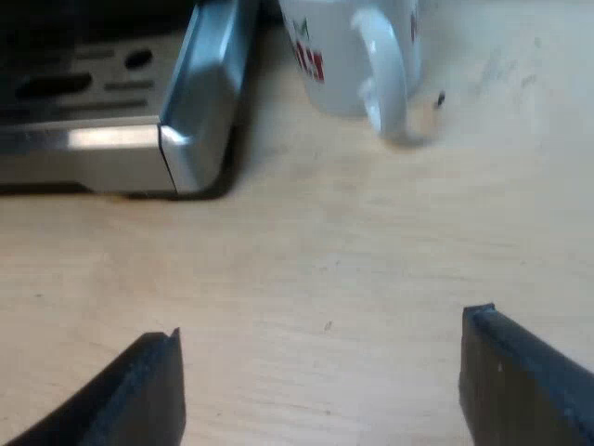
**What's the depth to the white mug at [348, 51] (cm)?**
32.5 cm

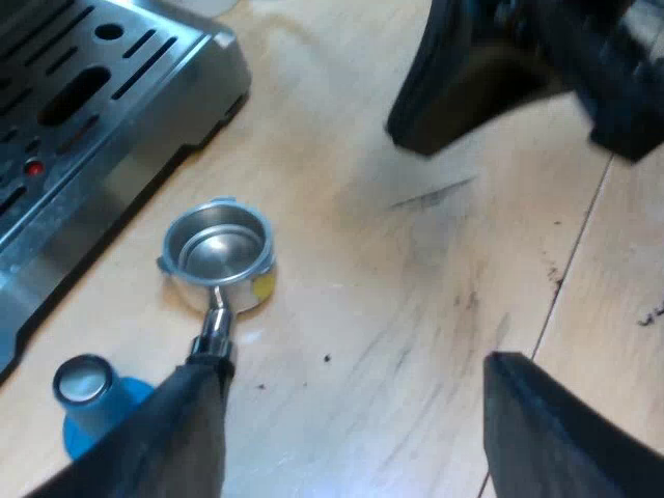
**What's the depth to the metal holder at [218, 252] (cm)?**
36.1 cm

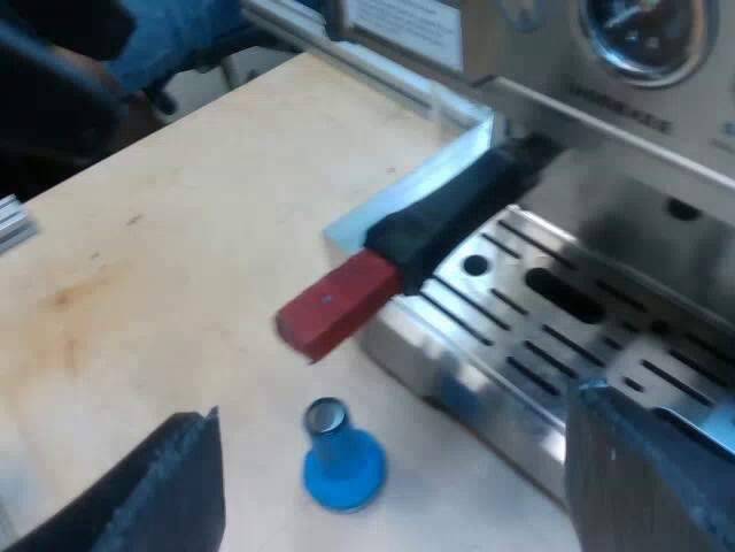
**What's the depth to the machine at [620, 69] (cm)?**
22.1 cm

